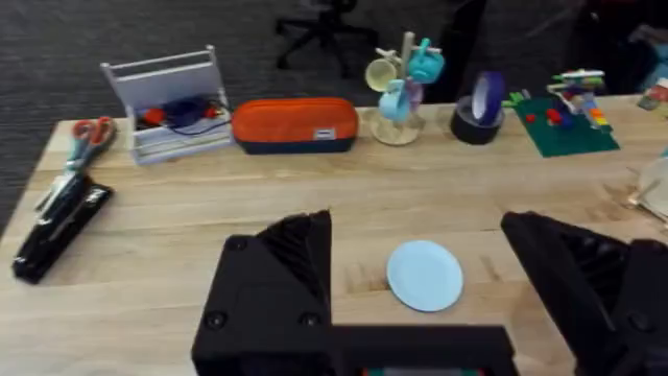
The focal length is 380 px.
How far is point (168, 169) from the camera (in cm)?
70.6
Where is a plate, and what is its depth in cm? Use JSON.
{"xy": [425, 274], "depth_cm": 58.5}
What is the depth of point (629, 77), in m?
2.077
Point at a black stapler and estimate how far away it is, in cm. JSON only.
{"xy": [57, 230], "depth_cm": 59.3}
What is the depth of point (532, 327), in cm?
54.4
